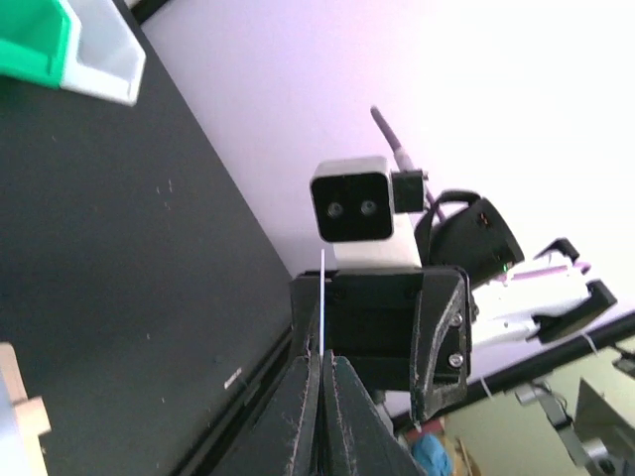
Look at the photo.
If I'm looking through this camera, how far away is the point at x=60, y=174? The depth is 14.7 in.
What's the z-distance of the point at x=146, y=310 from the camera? 15.0 in from the camera.
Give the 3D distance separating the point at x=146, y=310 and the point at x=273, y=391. 8.0 in
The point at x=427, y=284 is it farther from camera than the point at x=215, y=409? No.
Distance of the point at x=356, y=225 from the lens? Roughly 8.4 in from the viewpoint.
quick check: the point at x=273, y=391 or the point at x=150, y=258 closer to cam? Pretty sure it's the point at x=150, y=258.
